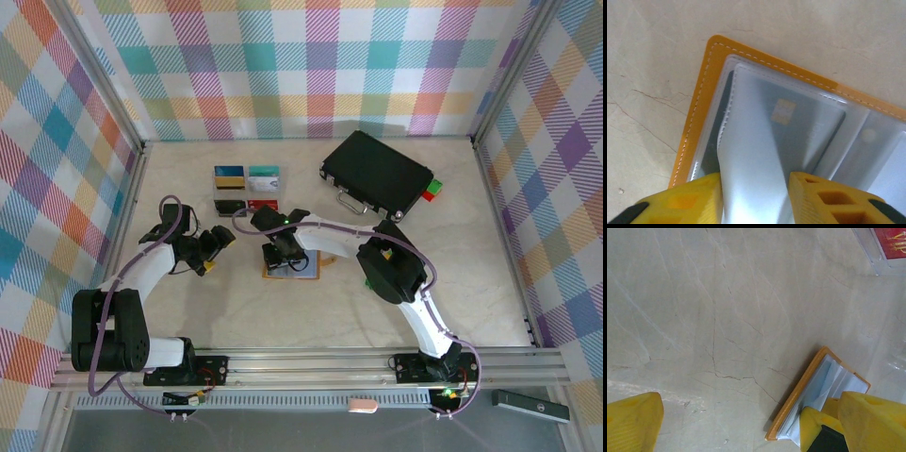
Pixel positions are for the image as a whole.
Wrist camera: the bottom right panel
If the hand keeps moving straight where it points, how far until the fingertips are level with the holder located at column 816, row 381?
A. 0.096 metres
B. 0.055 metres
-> A
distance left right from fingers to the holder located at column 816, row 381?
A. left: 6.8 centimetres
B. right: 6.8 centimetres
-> B
